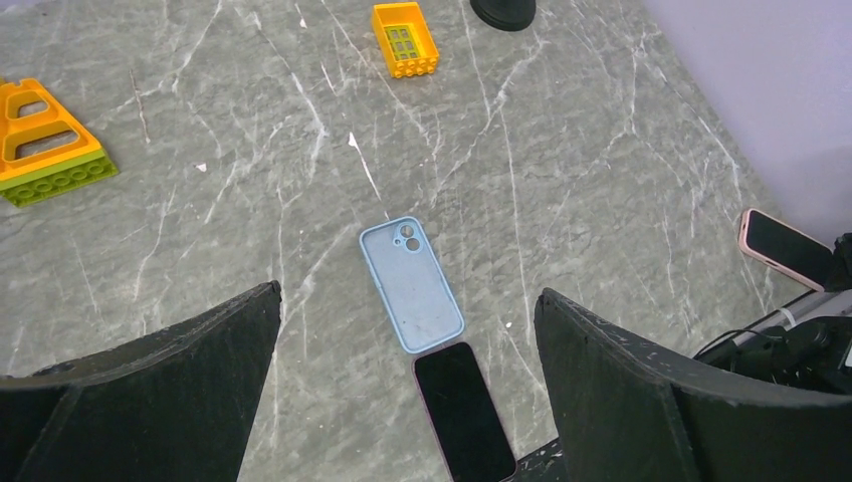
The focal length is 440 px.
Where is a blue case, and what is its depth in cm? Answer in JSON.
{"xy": [409, 280], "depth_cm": 49.9}
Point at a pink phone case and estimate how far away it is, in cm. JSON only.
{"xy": [747, 250], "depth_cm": 62.8}
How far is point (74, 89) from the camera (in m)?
0.491
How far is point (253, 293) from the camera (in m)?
0.130
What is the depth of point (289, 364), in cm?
44.4
